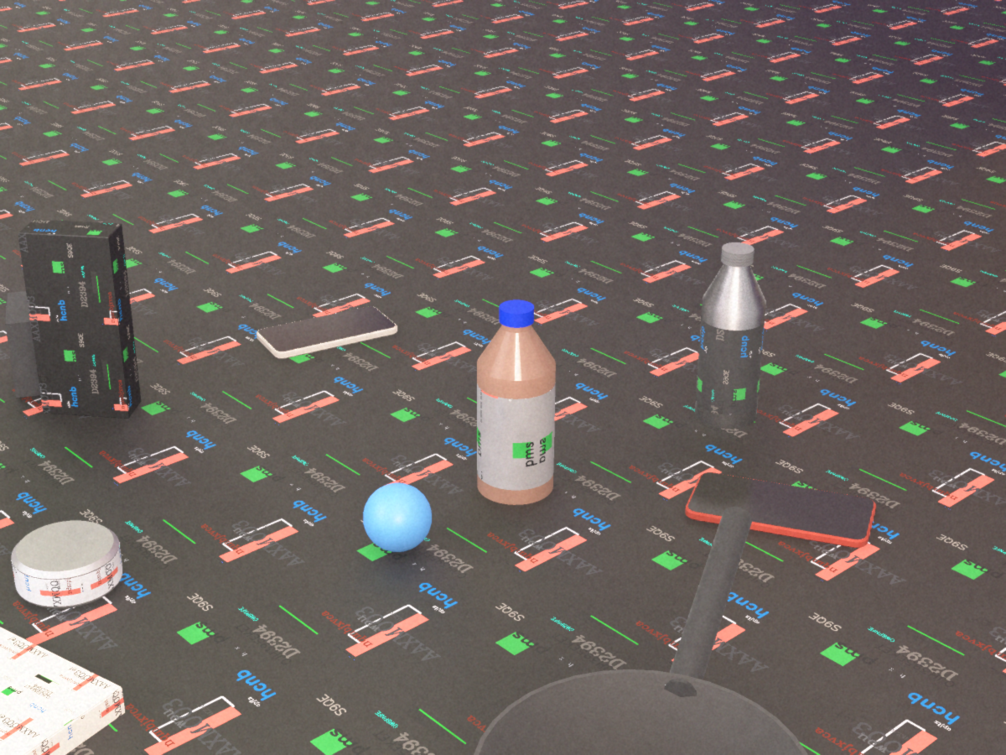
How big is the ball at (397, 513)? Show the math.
Real span ≈ 5.6 cm
Edges: (397, 483), (397, 551)
Span in the image = 551 - 483 = 68 px
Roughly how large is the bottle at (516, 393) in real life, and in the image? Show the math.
Real span ≈ 18.4 cm
Edges: (516, 300), (516, 504)
Span in the image = 504 - 300 = 204 px
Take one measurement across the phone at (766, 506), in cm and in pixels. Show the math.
Real span ≈ 15.8 cm
Edges: (691, 493), (871, 524)
Span in the image = sqrt((871 - 691)^2 + (524 - 493)^2) = 183 px
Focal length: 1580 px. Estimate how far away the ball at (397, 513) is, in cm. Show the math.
Depth = focal length * real span / span in the image = 1580 * 5.6 / 68 = 130.1 cm
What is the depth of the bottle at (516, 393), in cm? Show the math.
Depth = focal length * real span / span in the image = 1580 * 18.4 / 204 = 142.5 cm
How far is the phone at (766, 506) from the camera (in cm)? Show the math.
Depth = focal length * real span / span in the image = 1580 * 15.8 / 183 = 136.4 cm
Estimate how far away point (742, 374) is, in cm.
151.3
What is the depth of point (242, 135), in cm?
236.5
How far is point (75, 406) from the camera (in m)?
1.553
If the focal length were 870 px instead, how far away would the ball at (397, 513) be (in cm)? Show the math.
Depth = focal length * real span / span in the image = 870 * 5.6 / 68 = 71.6 cm
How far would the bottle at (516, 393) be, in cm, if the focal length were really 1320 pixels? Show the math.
Depth = focal length * real span / span in the image = 1320 * 18.4 / 204 = 119.1 cm
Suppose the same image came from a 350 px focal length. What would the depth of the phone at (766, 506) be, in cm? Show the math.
Depth = focal length * real span / span in the image = 350 * 15.8 / 183 = 30.2 cm
